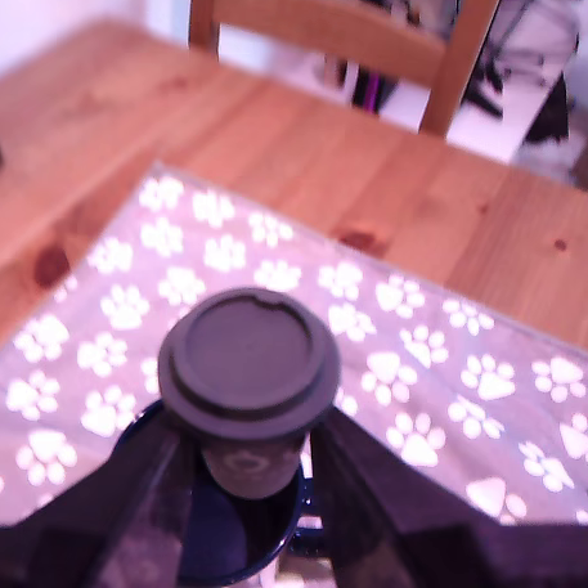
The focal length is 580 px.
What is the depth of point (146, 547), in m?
0.092
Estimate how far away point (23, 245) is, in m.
0.455
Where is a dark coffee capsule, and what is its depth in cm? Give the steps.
Pixel: (247, 373)
Edges: (198, 437), (318, 318)
Span in pixels = √((318 − 198)² + (437 − 318)²) = 169 px
Actual span ≈ 3.0 cm
Distance = focal length × actual span / span in pixels = 580 × 3.0 / 169 = 10.3 cm
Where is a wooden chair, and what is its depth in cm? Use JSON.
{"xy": [350, 23], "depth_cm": 63.4}
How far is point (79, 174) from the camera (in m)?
0.510
